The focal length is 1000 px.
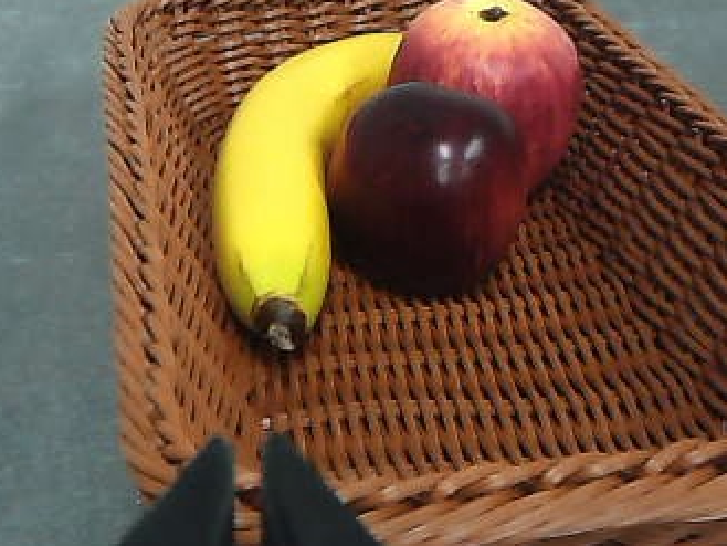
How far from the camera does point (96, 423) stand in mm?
291

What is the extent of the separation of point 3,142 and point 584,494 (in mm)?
319

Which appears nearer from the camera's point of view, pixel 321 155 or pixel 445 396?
pixel 445 396

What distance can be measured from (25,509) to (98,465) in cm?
2.3

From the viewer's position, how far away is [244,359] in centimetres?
29.4

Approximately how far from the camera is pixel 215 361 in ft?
0.90

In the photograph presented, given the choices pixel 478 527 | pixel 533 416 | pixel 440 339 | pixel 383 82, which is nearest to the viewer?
pixel 478 527

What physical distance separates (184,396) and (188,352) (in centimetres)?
2.5

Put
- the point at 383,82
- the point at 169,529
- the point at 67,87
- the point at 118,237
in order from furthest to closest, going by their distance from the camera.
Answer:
the point at 67,87 > the point at 383,82 > the point at 118,237 > the point at 169,529

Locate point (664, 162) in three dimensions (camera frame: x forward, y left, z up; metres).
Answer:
(0.339, -0.097, 0.036)

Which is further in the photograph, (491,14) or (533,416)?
(491,14)

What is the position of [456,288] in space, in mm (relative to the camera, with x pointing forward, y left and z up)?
(323, -29, -5)

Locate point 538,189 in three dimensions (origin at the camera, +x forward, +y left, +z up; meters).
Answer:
(0.378, -0.064, 0.031)

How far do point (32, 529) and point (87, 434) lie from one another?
36mm

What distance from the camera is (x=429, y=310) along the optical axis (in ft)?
1.08

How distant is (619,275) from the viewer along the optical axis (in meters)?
0.34

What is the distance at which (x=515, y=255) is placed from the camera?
357 mm

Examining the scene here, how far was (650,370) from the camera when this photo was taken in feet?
1.02

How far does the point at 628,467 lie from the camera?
20.5cm

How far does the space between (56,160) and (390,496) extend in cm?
27.6

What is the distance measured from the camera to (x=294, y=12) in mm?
421

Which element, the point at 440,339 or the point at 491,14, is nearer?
the point at 440,339

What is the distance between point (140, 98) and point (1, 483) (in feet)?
0.43
